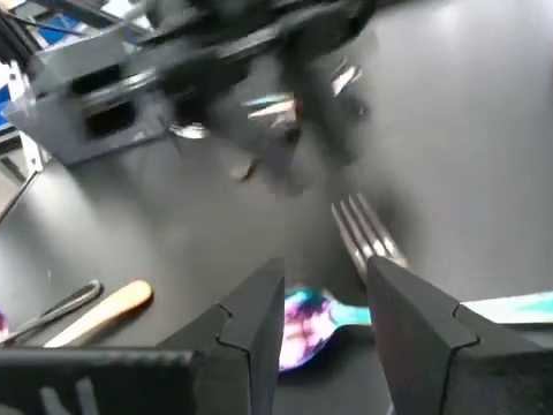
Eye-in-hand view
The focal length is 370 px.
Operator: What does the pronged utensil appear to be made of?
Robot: It appears to be made of shiny metal.
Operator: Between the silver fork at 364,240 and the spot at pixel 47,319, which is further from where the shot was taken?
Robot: spot at pixel 47,319
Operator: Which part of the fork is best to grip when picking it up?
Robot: By its handle
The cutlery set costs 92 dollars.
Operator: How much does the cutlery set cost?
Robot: 92 dollars
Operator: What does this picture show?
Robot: A close-up view past dark gripper fingers shows cutlery lying on a dark tabletop, with blurry robotic equipment in the background.
